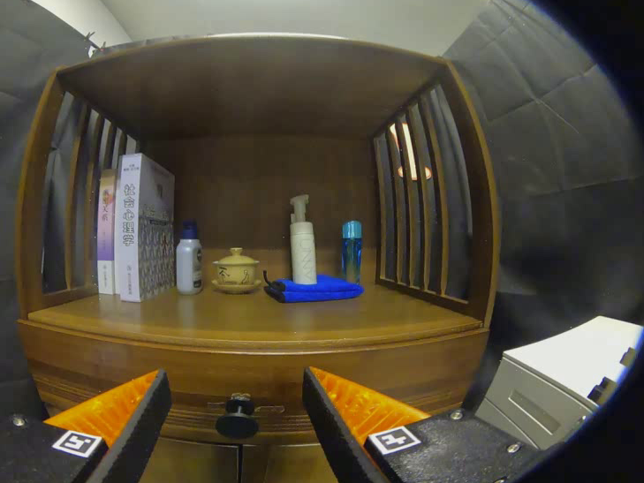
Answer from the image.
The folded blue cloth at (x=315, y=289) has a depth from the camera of 43.2 cm.
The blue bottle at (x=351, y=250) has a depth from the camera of 52.2 cm.
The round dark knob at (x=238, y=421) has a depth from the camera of 18.7 cm.
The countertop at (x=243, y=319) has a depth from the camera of 31.5 cm.
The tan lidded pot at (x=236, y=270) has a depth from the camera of 44.7 cm.
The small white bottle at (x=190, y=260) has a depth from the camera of 42.1 cm.
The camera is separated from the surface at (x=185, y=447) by 21.2 cm.
